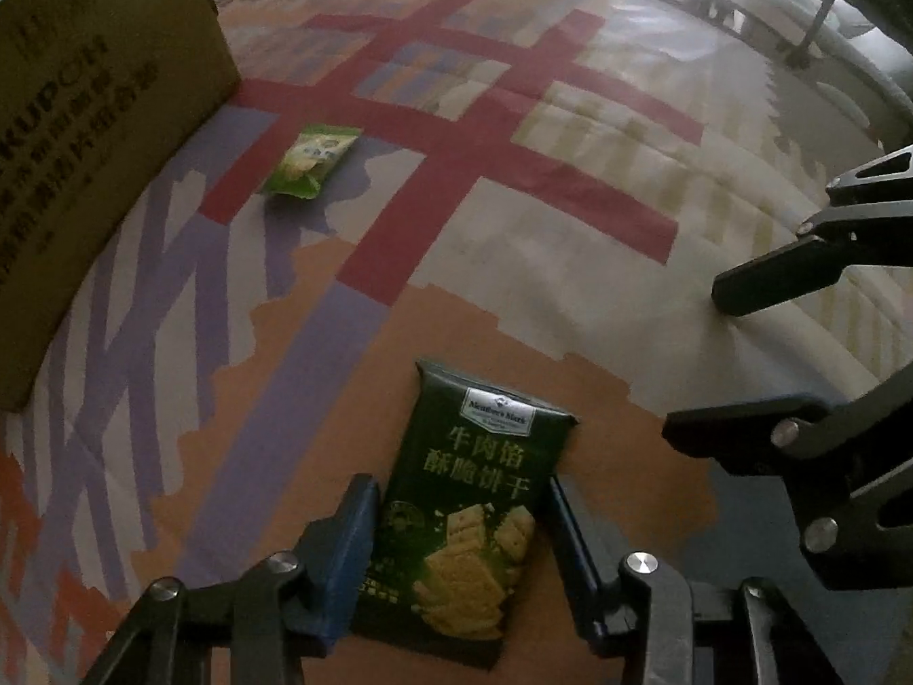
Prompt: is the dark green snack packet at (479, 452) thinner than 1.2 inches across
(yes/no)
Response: No

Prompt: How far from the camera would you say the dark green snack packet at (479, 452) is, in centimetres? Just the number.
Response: 11.7

